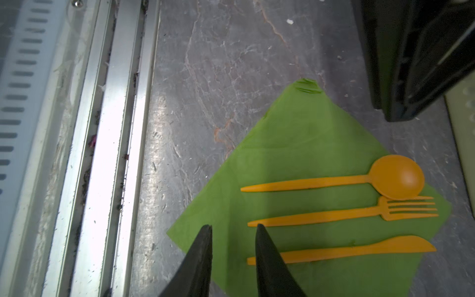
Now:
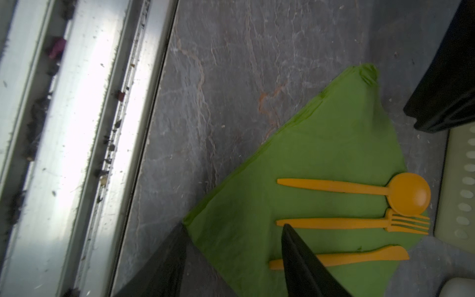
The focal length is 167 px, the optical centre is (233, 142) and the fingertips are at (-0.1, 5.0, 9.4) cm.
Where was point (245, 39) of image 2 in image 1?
[196, 98]
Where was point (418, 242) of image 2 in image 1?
[447, 229]
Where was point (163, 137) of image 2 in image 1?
[151, 175]
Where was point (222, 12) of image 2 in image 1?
[177, 88]
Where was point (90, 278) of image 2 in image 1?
[118, 279]
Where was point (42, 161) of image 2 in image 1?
[88, 204]
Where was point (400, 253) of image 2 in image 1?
[418, 244]
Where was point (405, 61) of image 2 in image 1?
[354, 58]
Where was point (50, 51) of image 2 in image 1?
[90, 143]
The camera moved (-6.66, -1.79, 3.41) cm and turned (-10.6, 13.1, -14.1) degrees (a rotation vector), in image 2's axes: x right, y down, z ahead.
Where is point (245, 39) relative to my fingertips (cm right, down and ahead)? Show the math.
In image 1: (196, 98)
Lens distortion: small
Corrected for the turn = (196, 98) rotated by (10.6, -13.1, 14.1) degrees = (167, 44)
Parallax in x = 167 - 245 = -78 px
Pixels from centre = 167 - 233 = -66 px
Depth = (focal length * move right - pixels from centre * move ahead) / parallax = (167 * (-6.66) - (-66) * 3.41) / (-78) = (-1112.22 - (-225.06)) / (-78) = -887.16 / (-78) = 11.4 cm
Right of the camera ≈ 0.8 cm
Down from the camera ≈ -6.6 cm
Offset = (right, down, depth) - fingertips = (0.8, -6.6, 11.4) - (-0.1, 5.0, 9.4) = (0.9, -11.6, 2.0) cm
Would closing now pinch that exact spot? no
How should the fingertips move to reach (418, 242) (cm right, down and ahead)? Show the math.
In image 1: (447, 229)
Lens distortion: small
Corrected for the turn = (447, 229) rotated by (10.6, -13.1, 14.1) degrees = (341, 212)
Parallax in x = 341 - 418 = -77 px
Pixels from centre = 341 - 233 = 108 px
Depth = (focal length * move right - pixels from centre * move ahead) / parallax = (167 * (-6.66) - 108 * 3.41) / (-77) = (-1112.22 - 368.28) / (-77) = -1480.5 / (-77) = 19.2 cm
Right of the camera ≈ 21.4 cm
Down from the camera ≈ 10.8 cm
Offset = (right, down, depth) - fingertips = (21.4, 10.8, 19.2) - (-0.1, 5.0, 9.4) = (21.5, 5.8, 9.8) cm
Would closing now pinch that exact spot? no
